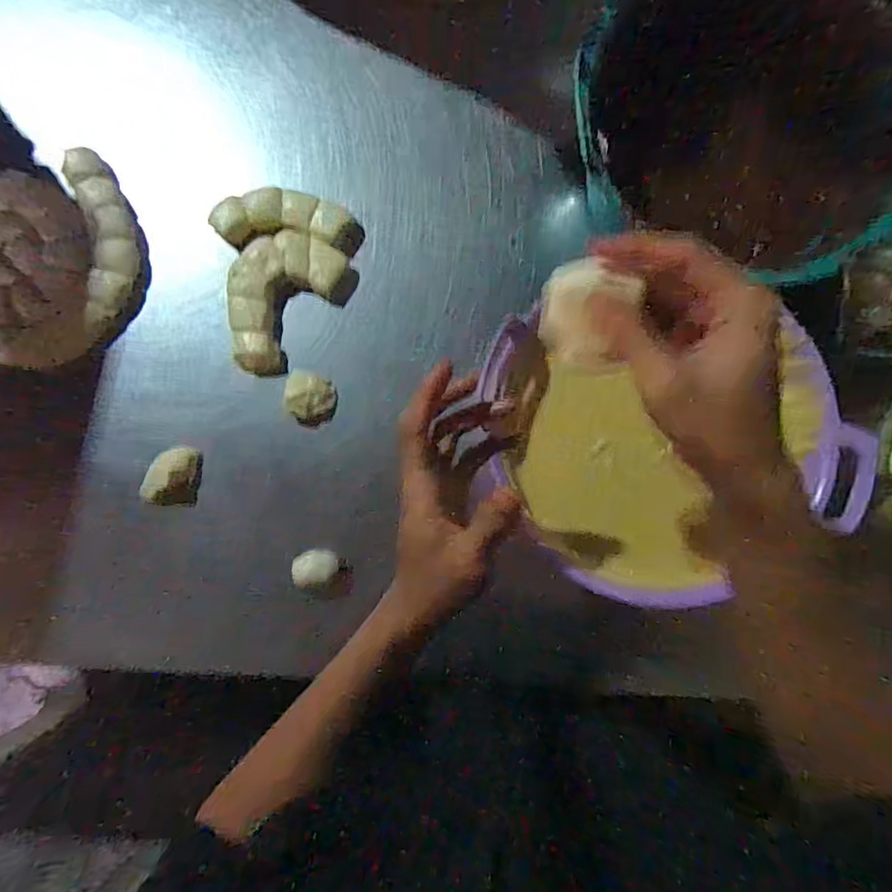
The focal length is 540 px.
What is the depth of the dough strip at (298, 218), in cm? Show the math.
Edges: (208, 217), (363, 227)
Actual size: about 16.3 cm
Size in pixels = sqrt((363 - 208)^2 + (227 - 217)^2) = 155 px
Depth = focal length * actual size / size in pixels = 540 * 16.3 / 155 = 56.8 cm
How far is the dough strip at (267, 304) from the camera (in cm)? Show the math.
Edges: (338, 250), (237, 367)
Actual size: about 16.1 cm
Size in pixels = sqrt((338 - 237)^2 + (367 - 250)^2) = 155 px
Depth = focal length * actual size / size in pixels = 540 * 16.1 / 155 = 56.1 cm
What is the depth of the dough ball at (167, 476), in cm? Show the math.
Edges: (143, 477), (202, 477)
Actual size: about 5.9 cm
Size in pixels = 202 - 143 = 59 px
Depth = focal length * actual size / size in pixels = 540 * 5.9 / 59 = 54.0 cm
